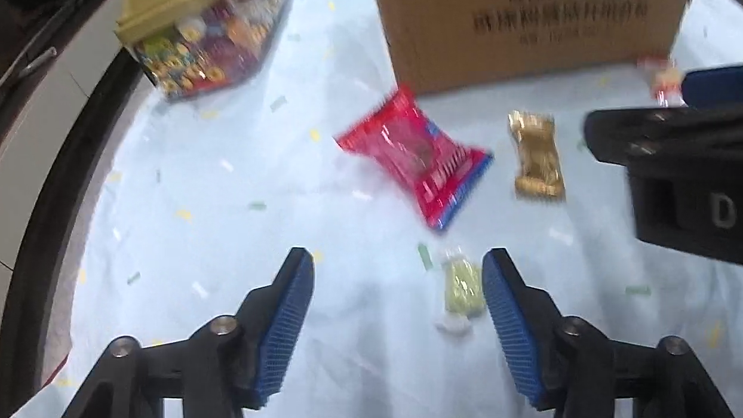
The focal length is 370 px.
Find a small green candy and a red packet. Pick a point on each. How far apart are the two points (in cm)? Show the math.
Small green candy: at (463, 286), depth: about 16.1 cm
Red packet: at (418, 162), depth: about 18.9 cm
Gap in the image plane: about 6.1 cm
Depth gap = 18.9 - 16.1 = 2.8 cm
Distance = sqrt(gap in the image plane^2 + depth gap^2) = sqrt(6.1^2 + 2.8^2) = 6.7 cm
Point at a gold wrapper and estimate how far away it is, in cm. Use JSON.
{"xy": [536, 156], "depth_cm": 19.6}
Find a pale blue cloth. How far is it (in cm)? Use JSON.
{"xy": [192, 233], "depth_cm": 21.4}
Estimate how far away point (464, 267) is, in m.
0.168
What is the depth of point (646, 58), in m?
0.233
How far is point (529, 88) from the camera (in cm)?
24.0
